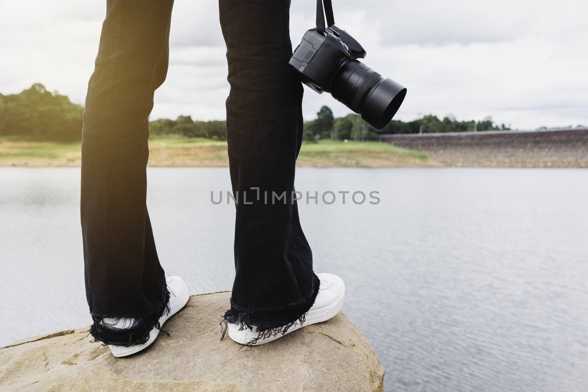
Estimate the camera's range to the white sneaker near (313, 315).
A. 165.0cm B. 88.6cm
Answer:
B. 88.6cm
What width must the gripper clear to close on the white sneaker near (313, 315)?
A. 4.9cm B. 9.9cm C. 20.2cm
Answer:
B. 9.9cm
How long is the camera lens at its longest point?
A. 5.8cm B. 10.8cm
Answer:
B. 10.8cm
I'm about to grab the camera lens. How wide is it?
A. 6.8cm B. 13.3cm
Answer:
A. 6.8cm
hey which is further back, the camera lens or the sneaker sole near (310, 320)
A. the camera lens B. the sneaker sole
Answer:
B. the sneaker sole
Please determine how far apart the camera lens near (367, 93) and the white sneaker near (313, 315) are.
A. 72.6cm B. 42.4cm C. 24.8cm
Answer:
B. 42.4cm
